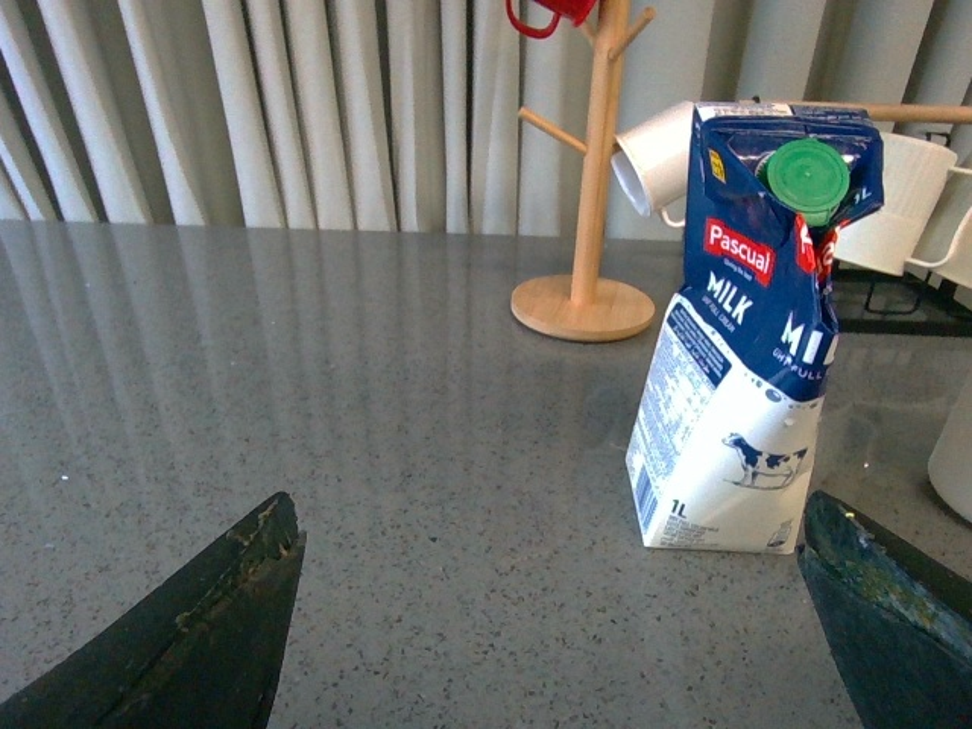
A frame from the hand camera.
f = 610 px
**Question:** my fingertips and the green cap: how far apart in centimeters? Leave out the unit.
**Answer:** 18.5

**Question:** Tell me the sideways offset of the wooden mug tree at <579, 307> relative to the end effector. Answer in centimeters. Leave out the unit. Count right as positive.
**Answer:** 7.2

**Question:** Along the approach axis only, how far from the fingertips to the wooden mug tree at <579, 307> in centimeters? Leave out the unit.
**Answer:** 40.8

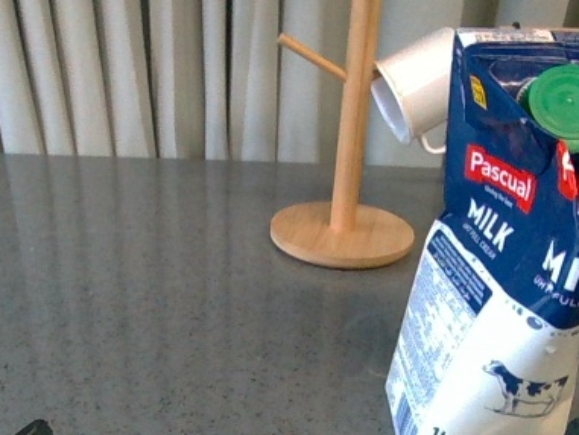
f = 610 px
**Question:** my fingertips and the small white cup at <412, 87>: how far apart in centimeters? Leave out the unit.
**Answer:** 41.1

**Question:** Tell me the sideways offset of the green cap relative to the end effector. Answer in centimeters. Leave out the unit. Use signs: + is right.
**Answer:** 11.0

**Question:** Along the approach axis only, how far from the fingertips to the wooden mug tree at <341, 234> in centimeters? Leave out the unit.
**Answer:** 40.6

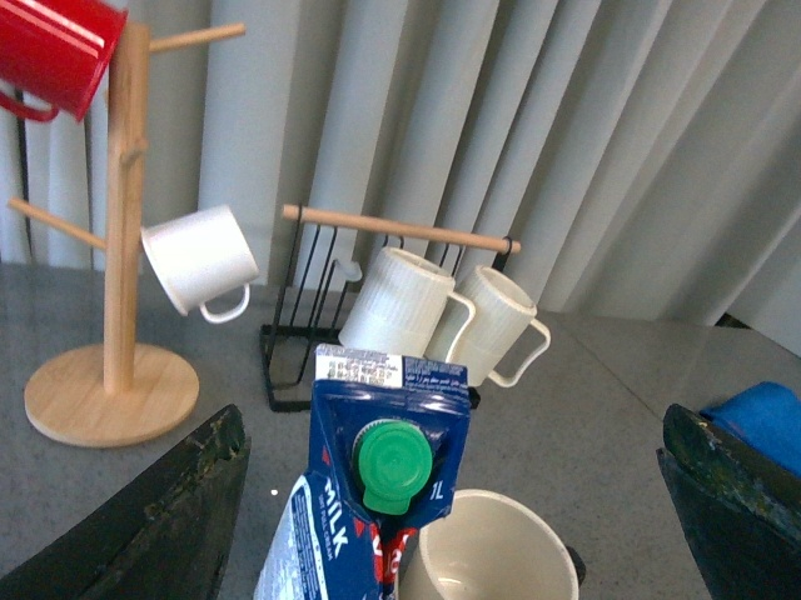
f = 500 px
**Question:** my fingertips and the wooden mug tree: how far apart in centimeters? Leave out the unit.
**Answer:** 39.2

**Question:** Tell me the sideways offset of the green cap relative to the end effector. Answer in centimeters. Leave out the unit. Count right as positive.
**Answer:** -1.1

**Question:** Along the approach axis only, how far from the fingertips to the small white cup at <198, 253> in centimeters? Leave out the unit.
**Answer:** 25.8

